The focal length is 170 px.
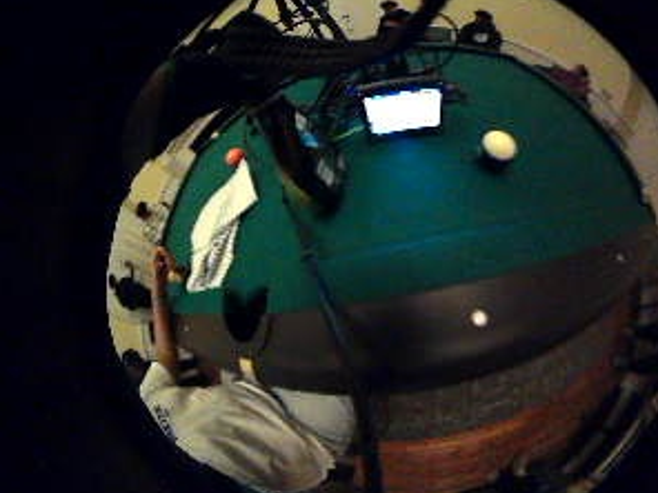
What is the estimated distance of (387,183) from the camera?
22.6 cm

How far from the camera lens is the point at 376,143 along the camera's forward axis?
0.255m

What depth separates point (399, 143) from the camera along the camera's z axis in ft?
0.774

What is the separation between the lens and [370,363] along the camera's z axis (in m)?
0.132

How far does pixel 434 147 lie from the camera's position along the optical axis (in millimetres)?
202

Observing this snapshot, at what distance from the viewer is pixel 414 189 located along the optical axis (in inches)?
8.06

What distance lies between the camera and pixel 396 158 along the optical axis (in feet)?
0.753
